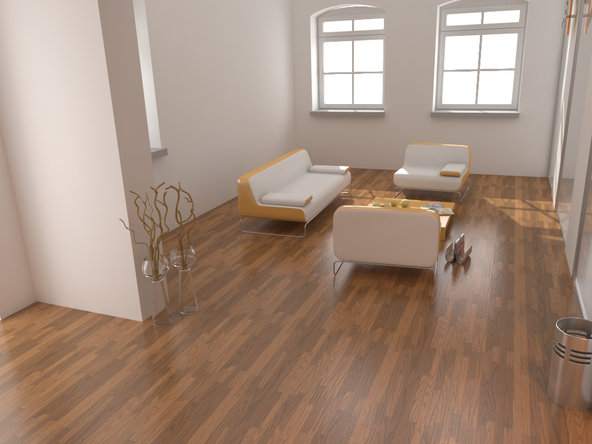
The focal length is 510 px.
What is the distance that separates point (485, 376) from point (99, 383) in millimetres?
2429

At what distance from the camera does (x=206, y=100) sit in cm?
661

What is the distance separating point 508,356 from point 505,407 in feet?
1.81

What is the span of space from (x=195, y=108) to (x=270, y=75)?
2.30 metres

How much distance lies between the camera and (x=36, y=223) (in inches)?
163

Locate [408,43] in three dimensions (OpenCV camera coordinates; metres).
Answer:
(1.81, -2.88, 8.27)

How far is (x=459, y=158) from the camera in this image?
7.26 metres

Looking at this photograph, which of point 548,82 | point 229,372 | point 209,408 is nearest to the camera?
point 209,408

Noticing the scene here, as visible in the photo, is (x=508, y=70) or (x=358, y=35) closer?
(x=508, y=70)

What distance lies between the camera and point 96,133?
363 cm

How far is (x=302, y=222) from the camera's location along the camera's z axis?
6.28 meters

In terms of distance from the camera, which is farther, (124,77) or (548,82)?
(548,82)

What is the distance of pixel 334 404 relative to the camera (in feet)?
9.79

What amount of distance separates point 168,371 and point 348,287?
69.5 inches

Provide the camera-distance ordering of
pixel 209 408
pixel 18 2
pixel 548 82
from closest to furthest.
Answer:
pixel 209 408 < pixel 18 2 < pixel 548 82

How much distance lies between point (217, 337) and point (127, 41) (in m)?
2.20

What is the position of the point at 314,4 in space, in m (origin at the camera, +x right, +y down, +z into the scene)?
(0.32, -3.67, 8.65)

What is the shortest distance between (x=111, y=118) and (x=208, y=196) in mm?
3351

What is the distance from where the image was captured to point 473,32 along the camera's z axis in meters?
8.16

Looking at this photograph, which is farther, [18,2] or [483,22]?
[483,22]

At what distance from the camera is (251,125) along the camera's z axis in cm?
785

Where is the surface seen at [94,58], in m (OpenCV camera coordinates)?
(-1.36, -1.10, 3.45)

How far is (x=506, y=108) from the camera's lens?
830cm
